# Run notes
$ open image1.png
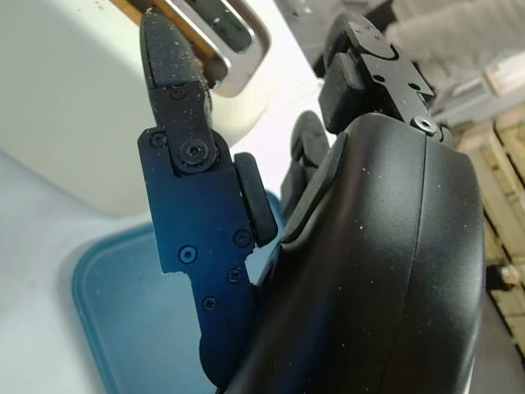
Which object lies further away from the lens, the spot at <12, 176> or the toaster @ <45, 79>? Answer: The farther one is the spot at <12, 176>.
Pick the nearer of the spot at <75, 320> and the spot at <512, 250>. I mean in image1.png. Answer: the spot at <75, 320>
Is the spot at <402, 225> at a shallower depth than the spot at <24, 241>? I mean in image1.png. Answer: Yep
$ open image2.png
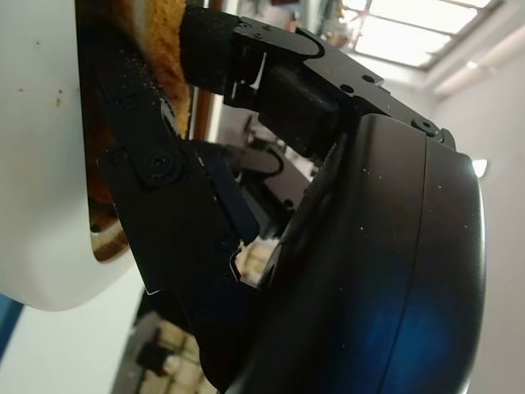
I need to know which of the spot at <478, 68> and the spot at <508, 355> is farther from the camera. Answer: The spot at <478, 68> is more distant.
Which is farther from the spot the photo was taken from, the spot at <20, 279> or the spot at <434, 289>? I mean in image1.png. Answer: The spot at <20, 279> is farther.
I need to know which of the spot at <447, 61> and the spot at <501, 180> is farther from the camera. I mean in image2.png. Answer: The spot at <447, 61>.
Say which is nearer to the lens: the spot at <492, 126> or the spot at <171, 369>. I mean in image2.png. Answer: Closer: the spot at <171, 369>
